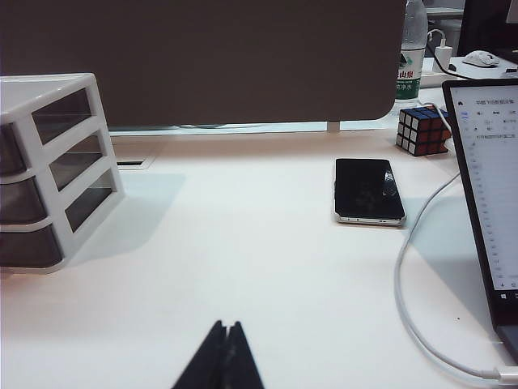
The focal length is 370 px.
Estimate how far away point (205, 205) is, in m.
0.46
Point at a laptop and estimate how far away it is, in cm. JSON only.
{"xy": [486, 202], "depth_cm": 28.1}
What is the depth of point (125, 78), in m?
0.63
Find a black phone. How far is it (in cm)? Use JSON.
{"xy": [368, 190], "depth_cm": 45.3}
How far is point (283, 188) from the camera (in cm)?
48.9
